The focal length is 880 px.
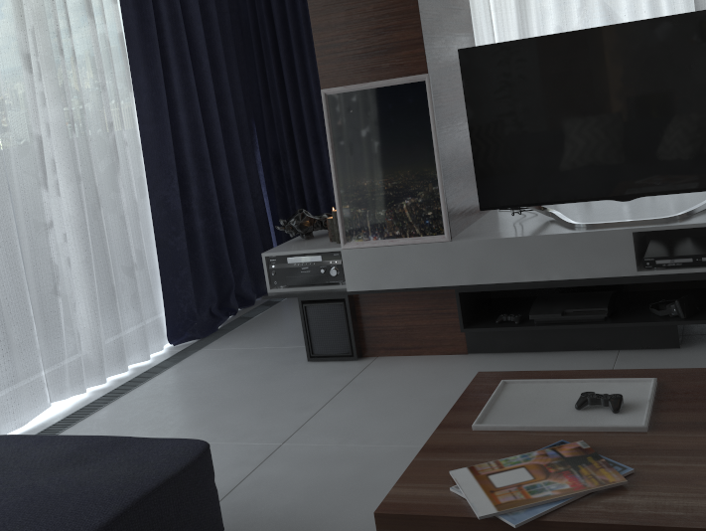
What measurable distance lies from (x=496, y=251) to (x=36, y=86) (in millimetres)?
2145

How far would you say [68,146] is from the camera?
4.03m

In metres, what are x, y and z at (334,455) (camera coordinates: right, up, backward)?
(-0.06, -0.62, -3.00)

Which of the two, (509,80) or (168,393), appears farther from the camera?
(168,393)

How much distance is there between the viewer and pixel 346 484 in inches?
109

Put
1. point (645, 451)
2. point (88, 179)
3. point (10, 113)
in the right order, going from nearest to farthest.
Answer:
point (645, 451), point (10, 113), point (88, 179)

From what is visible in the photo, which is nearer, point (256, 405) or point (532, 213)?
point (256, 405)

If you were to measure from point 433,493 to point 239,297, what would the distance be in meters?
3.57

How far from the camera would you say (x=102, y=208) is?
14.1 ft

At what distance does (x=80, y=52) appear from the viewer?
4.17m

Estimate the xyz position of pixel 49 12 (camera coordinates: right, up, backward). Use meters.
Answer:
(-1.37, 1.14, -3.93)

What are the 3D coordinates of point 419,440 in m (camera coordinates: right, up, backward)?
(0.22, -0.58, -3.01)

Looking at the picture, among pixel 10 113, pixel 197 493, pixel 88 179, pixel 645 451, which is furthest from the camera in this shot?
pixel 88 179

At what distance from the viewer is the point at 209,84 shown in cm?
500

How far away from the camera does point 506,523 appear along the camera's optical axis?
5.62 feet

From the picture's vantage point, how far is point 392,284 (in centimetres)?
380

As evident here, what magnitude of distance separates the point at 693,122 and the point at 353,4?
1.46 meters

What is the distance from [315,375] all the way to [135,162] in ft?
5.00

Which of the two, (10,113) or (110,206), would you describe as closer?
(10,113)

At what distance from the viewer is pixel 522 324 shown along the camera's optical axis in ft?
11.9

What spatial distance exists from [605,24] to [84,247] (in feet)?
9.62

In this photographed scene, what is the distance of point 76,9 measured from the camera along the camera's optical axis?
4.13m

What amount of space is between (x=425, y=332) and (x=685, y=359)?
1083mm
